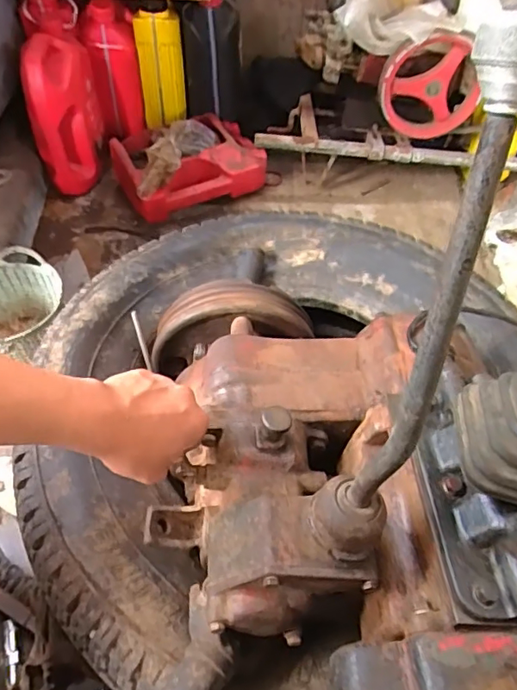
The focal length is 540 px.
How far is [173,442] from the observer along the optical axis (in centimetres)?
44.0

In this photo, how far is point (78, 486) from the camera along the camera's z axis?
0.580 meters

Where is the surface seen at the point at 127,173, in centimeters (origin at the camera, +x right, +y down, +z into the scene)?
(-24.7, -32.1, 100.7)

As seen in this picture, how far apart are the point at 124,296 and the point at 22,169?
453 mm

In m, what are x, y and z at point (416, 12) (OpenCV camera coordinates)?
(0.247, -0.519, 0.839)

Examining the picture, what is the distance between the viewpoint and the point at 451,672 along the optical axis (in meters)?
0.364

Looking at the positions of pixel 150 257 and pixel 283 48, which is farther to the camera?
pixel 283 48

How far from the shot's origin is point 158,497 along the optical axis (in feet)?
2.021

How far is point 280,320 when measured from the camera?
2.131 feet

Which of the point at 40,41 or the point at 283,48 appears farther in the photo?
the point at 283,48

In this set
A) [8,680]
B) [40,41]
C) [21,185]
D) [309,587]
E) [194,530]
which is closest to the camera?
[309,587]

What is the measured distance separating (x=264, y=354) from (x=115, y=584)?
0.911 feet

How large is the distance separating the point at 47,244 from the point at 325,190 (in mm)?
565

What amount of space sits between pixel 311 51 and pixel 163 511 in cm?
79.7

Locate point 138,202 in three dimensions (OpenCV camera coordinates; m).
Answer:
(-0.225, -0.267, 1.004)

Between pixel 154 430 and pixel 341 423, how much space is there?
209 millimetres

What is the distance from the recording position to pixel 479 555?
40.4 centimetres

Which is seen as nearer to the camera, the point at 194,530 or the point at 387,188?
the point at 194,530

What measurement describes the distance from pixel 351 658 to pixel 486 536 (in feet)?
0.439

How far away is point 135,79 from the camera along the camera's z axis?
3.693 ft

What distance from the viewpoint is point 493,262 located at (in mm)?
986

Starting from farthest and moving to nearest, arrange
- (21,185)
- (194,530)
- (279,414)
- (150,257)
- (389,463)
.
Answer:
(21,185)
(150,257)
(194,530)
(279,414)
(389,463)

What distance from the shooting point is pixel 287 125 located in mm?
1088
